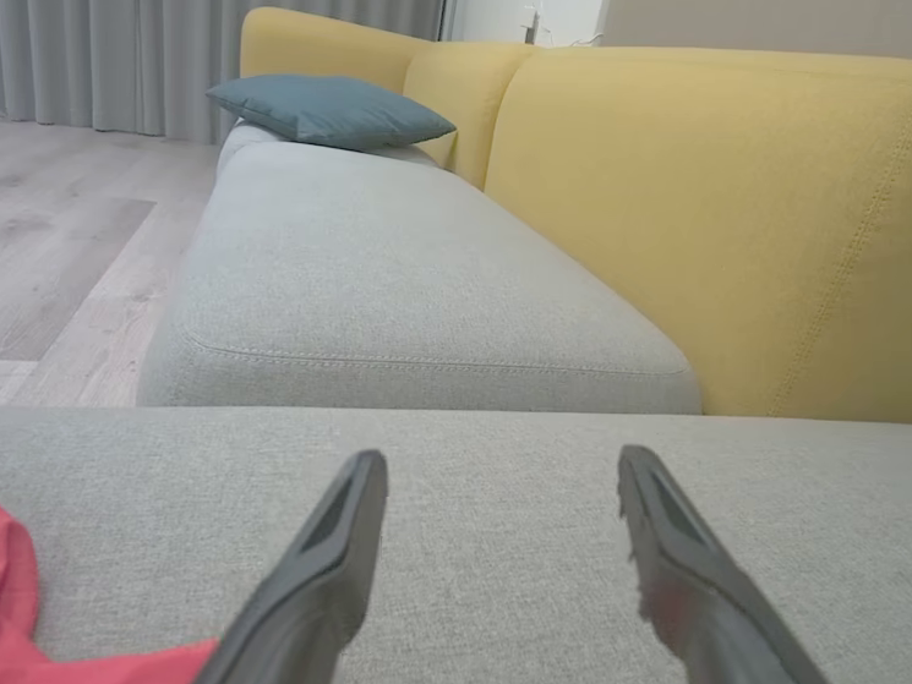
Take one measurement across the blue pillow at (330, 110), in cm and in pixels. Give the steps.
True size ≈ 65.7 cm
Endpoints: (207, 93), (454, 128)
Size in pixels = √((454 − 207)² + (128 − 93)²) = 249 px
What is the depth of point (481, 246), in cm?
78.7
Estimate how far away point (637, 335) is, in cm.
67.2
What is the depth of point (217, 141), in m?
3.127
